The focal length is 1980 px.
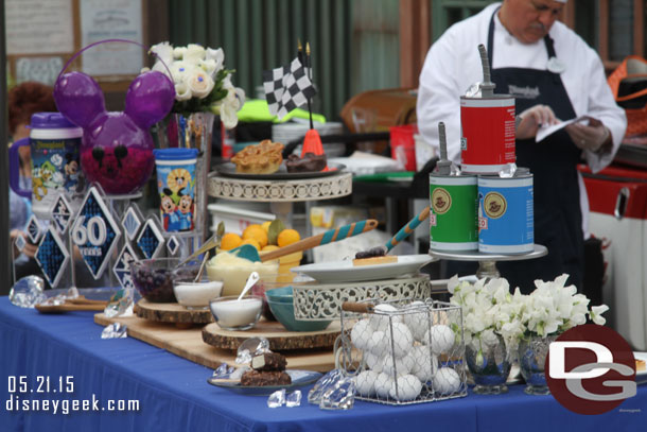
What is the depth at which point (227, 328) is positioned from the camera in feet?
14.2

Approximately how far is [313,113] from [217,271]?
21.5ft

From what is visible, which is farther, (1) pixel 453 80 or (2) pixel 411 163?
(2) pixel 411 163

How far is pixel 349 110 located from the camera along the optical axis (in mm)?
10896

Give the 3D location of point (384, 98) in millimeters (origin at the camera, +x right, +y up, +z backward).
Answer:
(331, 639, -10727)

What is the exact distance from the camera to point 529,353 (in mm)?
3712

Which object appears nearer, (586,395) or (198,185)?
(586,395)

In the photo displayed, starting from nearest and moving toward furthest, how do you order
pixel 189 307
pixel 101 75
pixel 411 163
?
pixel 189 307 → pixel 411 163 → pixel 101 75

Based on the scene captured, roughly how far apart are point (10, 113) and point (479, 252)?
436 cm

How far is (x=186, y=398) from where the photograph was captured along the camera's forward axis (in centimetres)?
383

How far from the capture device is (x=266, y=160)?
577 cm

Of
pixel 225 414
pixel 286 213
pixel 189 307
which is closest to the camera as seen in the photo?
pixel 225 414

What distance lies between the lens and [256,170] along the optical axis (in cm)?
573

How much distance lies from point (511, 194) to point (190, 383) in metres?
0.75

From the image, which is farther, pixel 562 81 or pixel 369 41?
pixel 369 41

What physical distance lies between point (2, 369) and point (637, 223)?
3491mm

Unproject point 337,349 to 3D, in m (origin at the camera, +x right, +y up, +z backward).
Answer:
(0.03, -0.26, -3.81)

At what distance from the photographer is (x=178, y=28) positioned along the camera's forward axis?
12.3 m

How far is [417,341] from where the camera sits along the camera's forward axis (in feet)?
11.9

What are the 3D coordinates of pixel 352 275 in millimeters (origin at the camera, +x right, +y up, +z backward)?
(60, -123, -4090)

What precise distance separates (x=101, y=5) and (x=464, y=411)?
8135mm

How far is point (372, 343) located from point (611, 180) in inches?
197

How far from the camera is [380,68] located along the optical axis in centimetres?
1225
